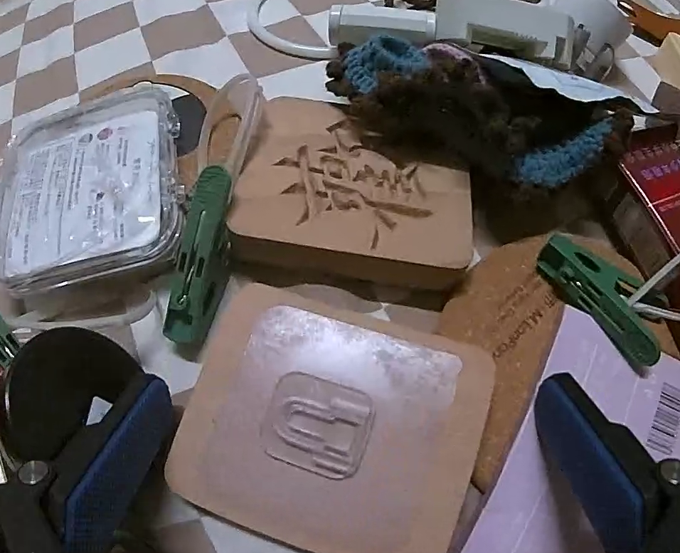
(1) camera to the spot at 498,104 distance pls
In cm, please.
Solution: Around 11.8 cm.
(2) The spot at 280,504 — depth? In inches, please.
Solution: Around 3.7 in.
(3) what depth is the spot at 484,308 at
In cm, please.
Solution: Close to 12.6 cm.
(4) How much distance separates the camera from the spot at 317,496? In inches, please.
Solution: Its depth is about 3.8 in.
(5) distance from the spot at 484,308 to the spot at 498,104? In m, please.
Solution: Around 0.062 m, point to point.
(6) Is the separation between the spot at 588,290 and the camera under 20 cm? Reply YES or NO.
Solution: YES
